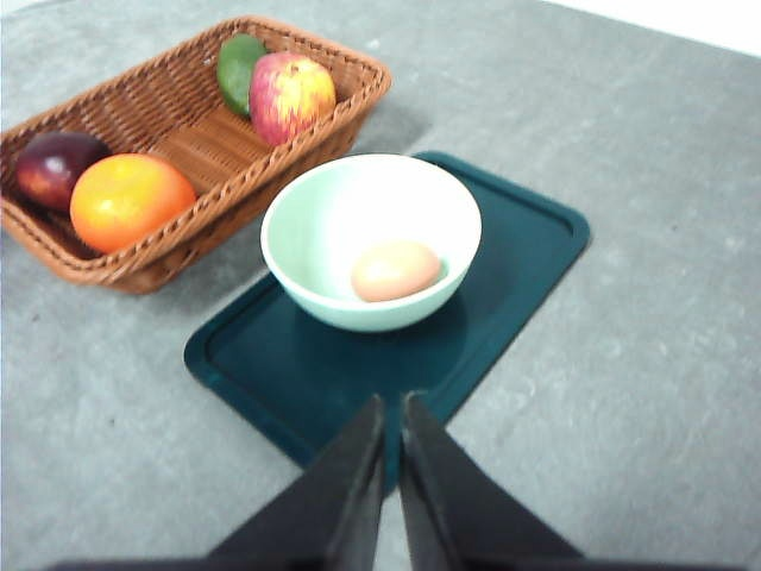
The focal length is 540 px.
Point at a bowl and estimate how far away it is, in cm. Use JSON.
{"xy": [354, 202], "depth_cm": 37.8}
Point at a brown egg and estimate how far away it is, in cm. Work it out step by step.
Location: (397, 268)
Edge pixels: (352, 278), (439, 260)
Span in the image = √((439 − 352)² + (278 − 260)²) = 89 px
Physical span ≈ 5.6 cm
Distance from the camera = focal length × physical span / span in the image = 540 × 5.6 / 89 = 34.0 cm
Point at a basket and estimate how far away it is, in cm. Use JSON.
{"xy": [162, 107], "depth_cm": 46.6}
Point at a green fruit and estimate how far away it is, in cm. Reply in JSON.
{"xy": [241, 50], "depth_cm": 47.7}
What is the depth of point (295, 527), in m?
0.073
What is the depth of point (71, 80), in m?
0.574
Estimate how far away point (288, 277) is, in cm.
32.4
